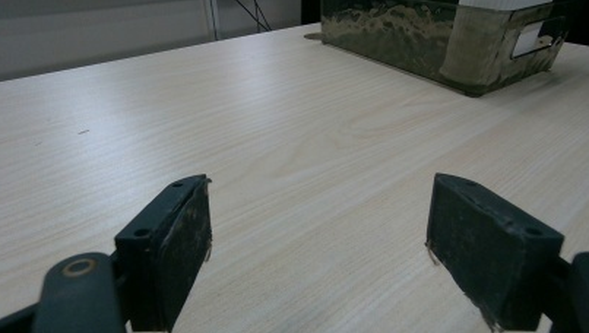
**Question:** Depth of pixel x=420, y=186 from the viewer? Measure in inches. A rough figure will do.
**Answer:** About 8 inches

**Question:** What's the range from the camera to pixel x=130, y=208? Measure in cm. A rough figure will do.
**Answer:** About 20 centimetres

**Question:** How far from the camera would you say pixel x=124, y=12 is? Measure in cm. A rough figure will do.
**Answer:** About 131 centimetres

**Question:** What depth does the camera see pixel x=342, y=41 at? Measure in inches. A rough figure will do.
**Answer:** About 18 inches

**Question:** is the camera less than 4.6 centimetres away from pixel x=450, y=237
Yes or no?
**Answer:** No

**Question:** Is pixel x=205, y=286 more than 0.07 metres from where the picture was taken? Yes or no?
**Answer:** Yes

